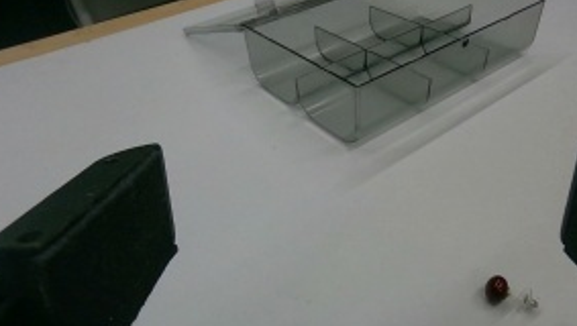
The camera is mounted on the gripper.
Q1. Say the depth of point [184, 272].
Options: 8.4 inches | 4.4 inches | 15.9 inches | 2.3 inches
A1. 8.4 inches

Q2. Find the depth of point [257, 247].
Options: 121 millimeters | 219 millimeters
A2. 219 millimeters

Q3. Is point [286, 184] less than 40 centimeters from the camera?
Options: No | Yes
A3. Yes

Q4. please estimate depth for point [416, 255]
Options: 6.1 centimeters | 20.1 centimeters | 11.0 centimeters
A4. 20.1 centimeters

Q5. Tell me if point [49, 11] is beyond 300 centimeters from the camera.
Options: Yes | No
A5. No

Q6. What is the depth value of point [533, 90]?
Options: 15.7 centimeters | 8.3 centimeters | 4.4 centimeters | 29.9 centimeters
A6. 29.9 centimeters

